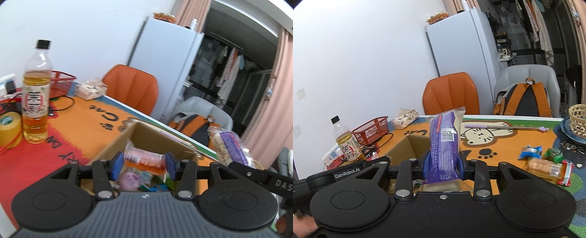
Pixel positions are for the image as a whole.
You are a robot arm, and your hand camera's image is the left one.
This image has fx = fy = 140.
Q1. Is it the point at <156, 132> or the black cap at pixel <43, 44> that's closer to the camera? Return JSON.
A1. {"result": "black cap at pixel <43, 44>"}

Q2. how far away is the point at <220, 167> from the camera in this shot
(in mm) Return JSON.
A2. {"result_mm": 86}

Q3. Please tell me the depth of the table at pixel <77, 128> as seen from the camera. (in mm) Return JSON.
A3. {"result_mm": 360}

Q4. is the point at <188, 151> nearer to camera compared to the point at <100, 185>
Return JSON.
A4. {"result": false}

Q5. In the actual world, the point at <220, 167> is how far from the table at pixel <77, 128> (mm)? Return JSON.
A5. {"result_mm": 373}

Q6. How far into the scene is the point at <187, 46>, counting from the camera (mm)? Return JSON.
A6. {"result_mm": 1001}

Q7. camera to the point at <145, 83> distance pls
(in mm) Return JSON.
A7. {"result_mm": 1109}

